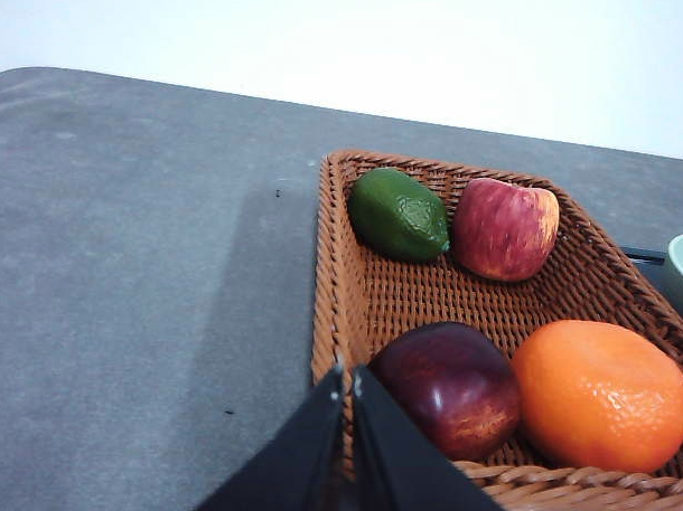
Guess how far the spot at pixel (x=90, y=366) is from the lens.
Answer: 267 mm.
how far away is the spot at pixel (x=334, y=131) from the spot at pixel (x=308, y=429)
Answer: 575 mm.
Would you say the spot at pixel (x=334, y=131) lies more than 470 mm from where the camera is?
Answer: Yes.
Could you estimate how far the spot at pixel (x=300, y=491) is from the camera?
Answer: 75 mm.
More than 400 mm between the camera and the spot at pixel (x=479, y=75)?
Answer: Yes.
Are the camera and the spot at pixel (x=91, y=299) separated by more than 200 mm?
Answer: Yes.
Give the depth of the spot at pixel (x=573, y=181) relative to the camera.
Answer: 610 mm.
